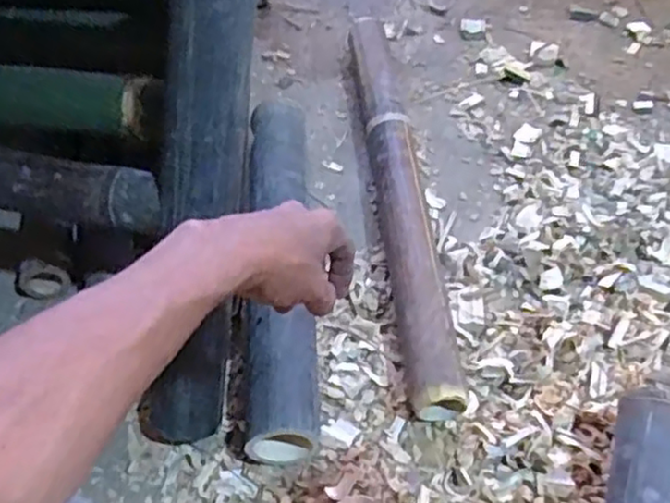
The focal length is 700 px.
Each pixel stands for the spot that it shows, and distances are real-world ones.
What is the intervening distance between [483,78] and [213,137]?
1.867ft

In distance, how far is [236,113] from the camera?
0.604m

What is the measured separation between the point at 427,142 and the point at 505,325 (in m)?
0.308

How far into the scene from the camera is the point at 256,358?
715 mm

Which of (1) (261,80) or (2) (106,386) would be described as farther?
(1) (261,80)

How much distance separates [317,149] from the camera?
38.02 inches

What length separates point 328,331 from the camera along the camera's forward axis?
792 mm

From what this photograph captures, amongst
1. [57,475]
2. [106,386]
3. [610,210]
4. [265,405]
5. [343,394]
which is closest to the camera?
[57,475]

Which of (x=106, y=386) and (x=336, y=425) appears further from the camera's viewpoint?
(x=336, y=425)

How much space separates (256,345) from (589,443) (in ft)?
1.135

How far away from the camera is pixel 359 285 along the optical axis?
82.6 cm

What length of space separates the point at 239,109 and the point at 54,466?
41.2 cm

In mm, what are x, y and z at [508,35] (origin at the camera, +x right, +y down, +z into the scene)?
(274, -340, 1097)

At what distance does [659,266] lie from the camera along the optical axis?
2.666ft

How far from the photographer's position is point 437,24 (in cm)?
112.4

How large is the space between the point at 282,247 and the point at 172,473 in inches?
16.51

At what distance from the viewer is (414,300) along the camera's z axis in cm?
73.9

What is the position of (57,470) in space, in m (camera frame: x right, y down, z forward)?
(-0.098, 0.077, 0.246)

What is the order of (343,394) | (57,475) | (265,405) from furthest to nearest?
(343,394), (265,405), (57,475)

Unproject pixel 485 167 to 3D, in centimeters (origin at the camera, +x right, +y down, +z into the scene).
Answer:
(20.4, -11.3, 94.1)

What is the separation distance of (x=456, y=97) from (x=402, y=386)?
0.469 metres

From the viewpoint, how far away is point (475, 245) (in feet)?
2.761

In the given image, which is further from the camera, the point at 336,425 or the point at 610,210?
the point at 610,210
